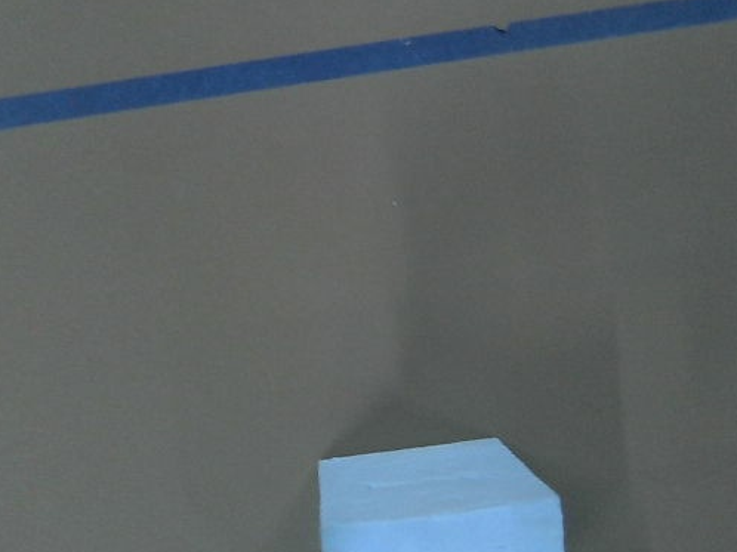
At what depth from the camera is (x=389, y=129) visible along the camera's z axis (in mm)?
238

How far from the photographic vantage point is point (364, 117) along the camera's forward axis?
0.238 metres

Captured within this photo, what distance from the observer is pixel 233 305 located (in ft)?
0.762

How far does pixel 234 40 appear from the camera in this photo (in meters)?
0.233

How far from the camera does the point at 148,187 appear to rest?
0.231 meters

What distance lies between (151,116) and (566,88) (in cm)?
14.2

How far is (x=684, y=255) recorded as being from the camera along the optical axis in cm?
24.3

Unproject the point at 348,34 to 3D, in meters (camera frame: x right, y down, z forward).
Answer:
(-0.007, -0.082, 0.237)

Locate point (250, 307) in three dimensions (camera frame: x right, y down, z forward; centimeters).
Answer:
(-4.0, 1.1, 23.3)

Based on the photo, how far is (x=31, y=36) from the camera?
22.8 cm

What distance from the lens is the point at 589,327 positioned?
0.239 metres

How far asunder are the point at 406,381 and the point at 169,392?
0.081 meters

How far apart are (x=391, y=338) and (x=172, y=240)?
0.082m

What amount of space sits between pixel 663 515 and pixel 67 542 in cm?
20.4

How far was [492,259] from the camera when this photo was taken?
23.8 centimetres

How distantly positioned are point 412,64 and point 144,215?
0.104 m

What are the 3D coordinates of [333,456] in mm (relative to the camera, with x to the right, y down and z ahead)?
(-12, 62, 233)

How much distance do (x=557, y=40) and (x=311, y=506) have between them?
0.182 meters
